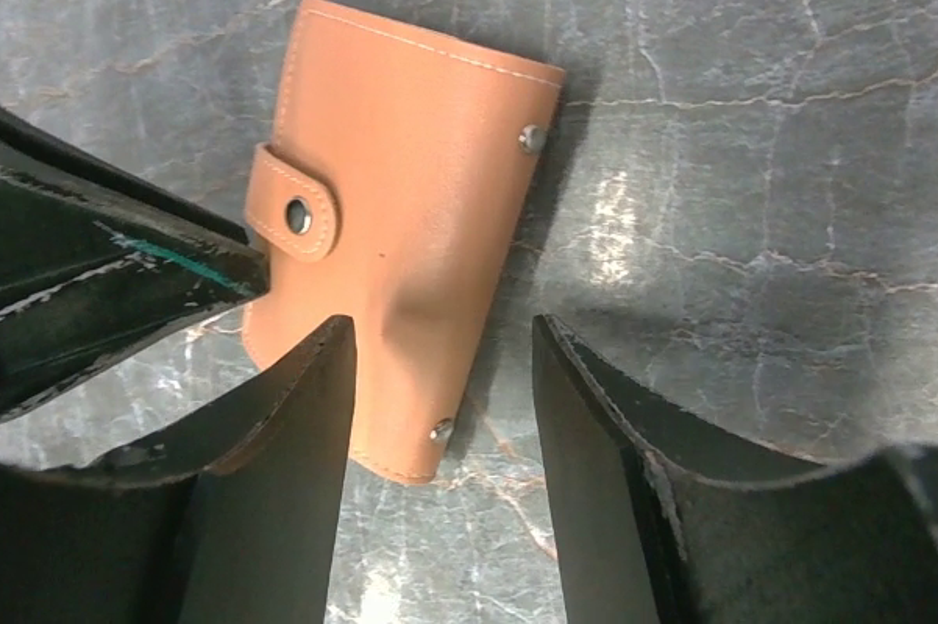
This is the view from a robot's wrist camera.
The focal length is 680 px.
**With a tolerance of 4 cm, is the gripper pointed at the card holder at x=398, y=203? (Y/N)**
Y.

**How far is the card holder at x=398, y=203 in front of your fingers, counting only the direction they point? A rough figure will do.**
Approximately 1 in.

